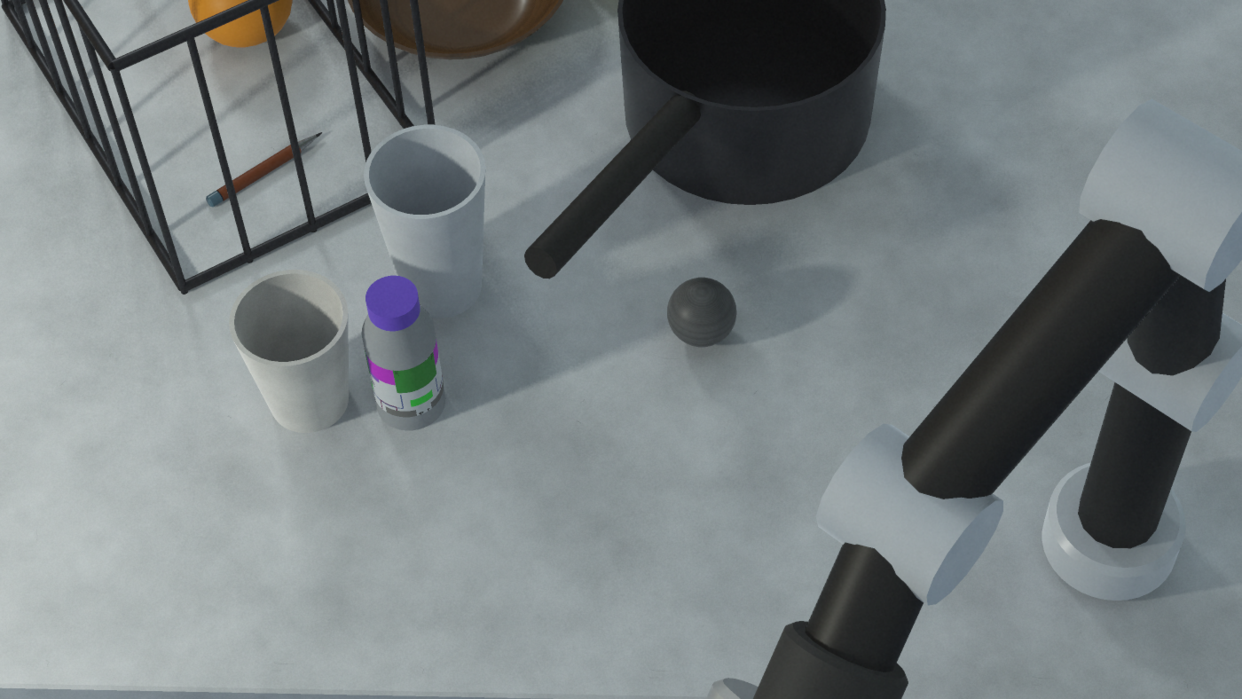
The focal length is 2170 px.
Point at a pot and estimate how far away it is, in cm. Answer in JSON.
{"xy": [734, 73], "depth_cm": 146.4}
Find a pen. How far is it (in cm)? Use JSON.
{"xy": [258, 171], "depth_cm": 141.9}
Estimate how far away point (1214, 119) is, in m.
1.436
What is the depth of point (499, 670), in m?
1.217
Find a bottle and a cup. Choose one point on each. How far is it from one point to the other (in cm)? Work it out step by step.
Bottle: pixel (402, 355), depth ≈ 124.7 cm
Cup: pixel (428, 186), depth ≈ 133.4 cm
Difference in the image plane ≈ 10.4 cm
Depth difference = 133.4 - 124.7 = 8.7 cm
Straight-line distance = sqrt(difference in the image plane^2 + depth difference^2) = sqrt(10.4^2 + 8.7^2) = 13.6 cm
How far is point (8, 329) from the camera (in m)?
1.360
